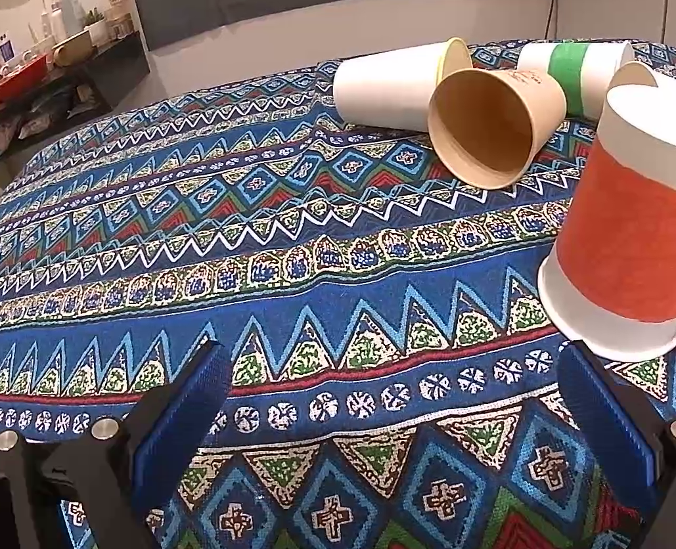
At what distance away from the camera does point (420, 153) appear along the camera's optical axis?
0.26 m

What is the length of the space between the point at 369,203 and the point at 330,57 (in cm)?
95.0

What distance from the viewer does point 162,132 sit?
1.241 ft

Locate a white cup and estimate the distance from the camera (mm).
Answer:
[387, 92], 251 mm

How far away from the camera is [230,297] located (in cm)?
19.6

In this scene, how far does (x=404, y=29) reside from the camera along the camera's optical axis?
0.96m

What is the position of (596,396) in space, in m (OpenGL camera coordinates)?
(0.061, -0.032, -0.081)

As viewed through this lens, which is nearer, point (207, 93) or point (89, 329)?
point (89, 329)

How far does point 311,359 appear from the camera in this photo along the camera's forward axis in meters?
0.16

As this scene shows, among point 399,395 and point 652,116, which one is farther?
point 399,395

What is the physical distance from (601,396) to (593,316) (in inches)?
2.52

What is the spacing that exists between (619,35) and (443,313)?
3.452ft

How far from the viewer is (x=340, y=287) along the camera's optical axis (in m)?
0.19

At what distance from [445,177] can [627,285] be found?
0.475ft

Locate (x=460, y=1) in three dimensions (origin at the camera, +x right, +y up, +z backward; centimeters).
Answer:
(32.6, 76.2, -90.9)

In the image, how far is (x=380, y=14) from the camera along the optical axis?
3.032 feet

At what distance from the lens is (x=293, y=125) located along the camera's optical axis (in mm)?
328

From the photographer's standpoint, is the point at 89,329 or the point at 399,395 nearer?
the point at 399,395
